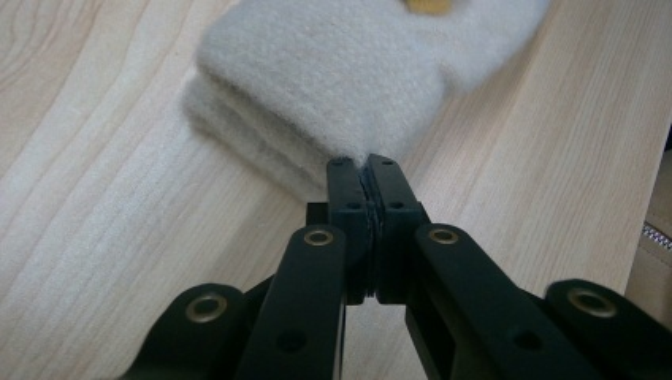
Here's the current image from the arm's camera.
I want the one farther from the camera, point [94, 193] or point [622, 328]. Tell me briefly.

In this photo, of point [94, 193] and point [622, 328], the more distant one is point [94, 193].

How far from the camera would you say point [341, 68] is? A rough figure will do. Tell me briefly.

In camera coordinates, point [341, 68] has a depth of 10 cm.

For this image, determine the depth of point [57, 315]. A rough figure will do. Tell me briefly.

Measured from the camera, point [57, 315] is 11 cm away.

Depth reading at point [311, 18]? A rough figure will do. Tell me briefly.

Point [311, 18] lies at roughly 10 cm from the camera.

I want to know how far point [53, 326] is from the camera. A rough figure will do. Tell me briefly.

Seen from the camera, point [53, 326] lies at a depth of 11 cm.

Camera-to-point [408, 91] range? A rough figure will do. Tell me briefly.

From where the picture was taken, point [408, 91] is about 11 cm away.

